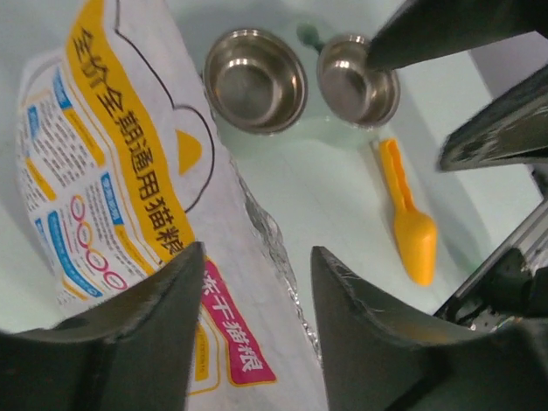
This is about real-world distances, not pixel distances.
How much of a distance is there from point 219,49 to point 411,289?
0.435 m

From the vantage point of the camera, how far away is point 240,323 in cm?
20.8

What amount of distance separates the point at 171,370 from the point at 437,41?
0.155 meters

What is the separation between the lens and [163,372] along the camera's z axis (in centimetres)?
8.5

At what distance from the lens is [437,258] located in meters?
0.607

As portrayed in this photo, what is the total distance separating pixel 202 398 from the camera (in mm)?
222

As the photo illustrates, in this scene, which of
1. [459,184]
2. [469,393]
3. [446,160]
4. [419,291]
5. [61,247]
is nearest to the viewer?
[469,393]

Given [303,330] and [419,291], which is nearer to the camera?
[303,330]

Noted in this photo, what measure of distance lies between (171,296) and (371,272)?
48.9 cm

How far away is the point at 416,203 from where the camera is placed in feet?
1.972

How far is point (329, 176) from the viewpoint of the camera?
539 millimetres

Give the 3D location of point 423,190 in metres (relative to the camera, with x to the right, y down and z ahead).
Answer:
(0.239, -0.024, 0.611)

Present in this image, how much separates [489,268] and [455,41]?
1.923 ft

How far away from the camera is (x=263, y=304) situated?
0.639 feet

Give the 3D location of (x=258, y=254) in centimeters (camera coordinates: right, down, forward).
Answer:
(-0.8, 2.4, 18.3)

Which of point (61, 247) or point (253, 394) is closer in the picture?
point (253, 394)

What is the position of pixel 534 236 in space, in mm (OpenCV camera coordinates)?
(474, 57, 696)

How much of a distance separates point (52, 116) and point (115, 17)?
80 mm

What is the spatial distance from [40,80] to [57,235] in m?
0.105

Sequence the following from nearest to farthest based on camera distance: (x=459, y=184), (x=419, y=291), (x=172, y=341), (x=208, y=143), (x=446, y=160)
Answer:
(x=172, y=341), (x=446, y=160), (x=208, y=143), (x=419, y=291), (x=459, y=184)

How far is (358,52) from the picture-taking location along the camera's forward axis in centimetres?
53.5

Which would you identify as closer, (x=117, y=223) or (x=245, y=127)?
(x=117, y=223)

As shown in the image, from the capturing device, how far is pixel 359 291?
0.097 meters
